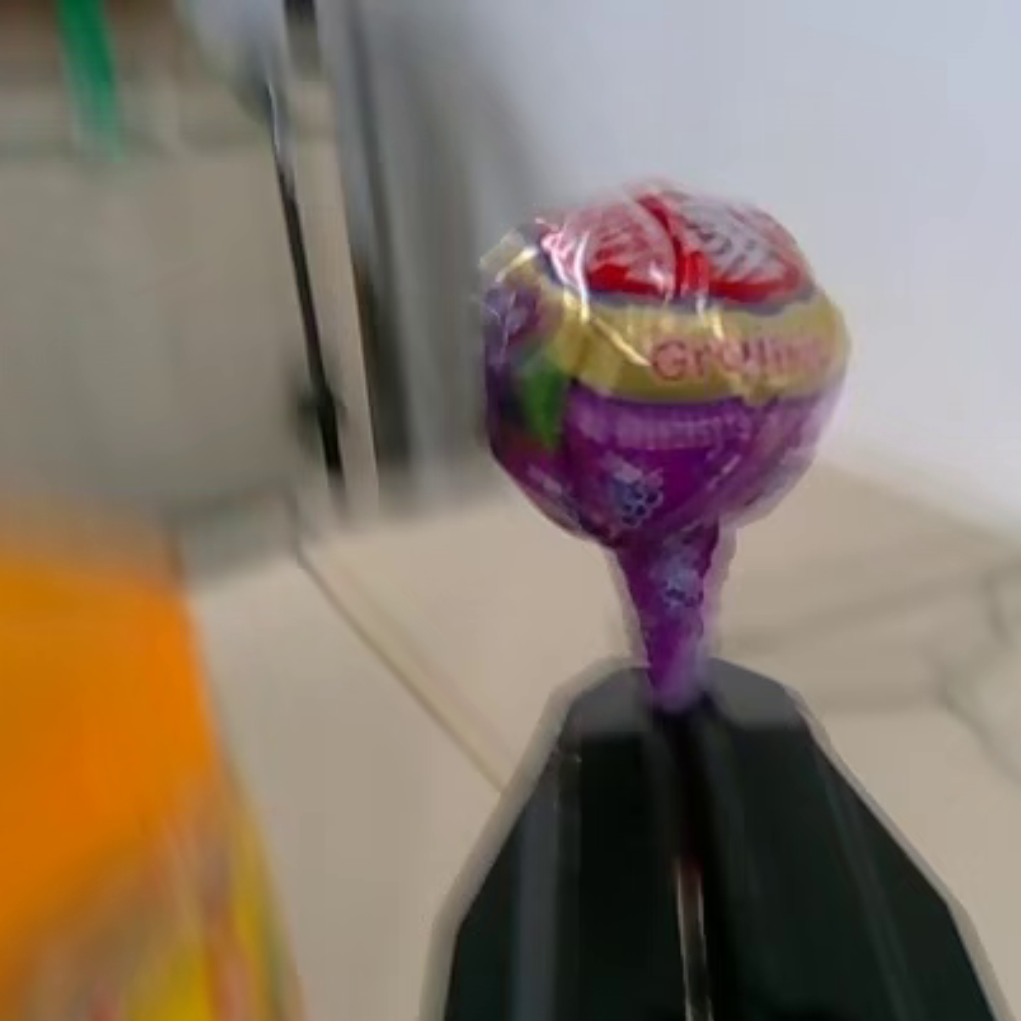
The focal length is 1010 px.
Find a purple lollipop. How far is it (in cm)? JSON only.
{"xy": [664, 336], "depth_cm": 7.8}
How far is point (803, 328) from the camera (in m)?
0.081
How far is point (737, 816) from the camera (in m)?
0.070
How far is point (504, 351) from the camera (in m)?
0.085
